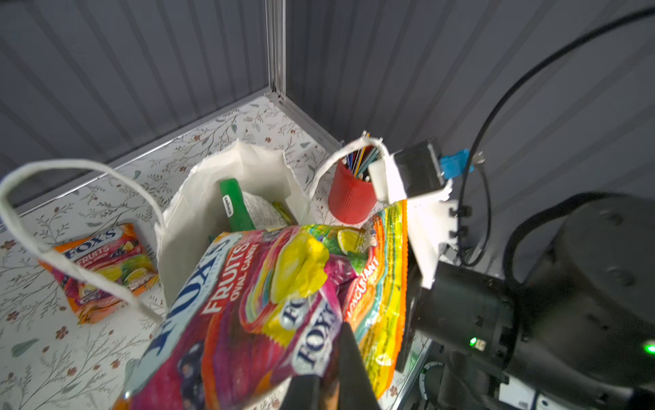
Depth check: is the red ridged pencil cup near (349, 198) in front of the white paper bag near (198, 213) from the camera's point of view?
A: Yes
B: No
B
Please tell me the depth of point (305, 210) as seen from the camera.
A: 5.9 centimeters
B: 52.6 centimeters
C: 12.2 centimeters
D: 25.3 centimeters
D
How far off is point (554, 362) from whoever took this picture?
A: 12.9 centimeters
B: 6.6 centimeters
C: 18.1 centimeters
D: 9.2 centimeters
A
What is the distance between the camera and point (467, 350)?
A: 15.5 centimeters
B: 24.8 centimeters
A
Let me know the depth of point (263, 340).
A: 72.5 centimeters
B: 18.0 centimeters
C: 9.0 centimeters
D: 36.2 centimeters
C
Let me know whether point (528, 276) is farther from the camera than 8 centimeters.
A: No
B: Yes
B
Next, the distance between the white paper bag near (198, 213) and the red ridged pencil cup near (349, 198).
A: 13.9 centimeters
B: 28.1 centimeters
B
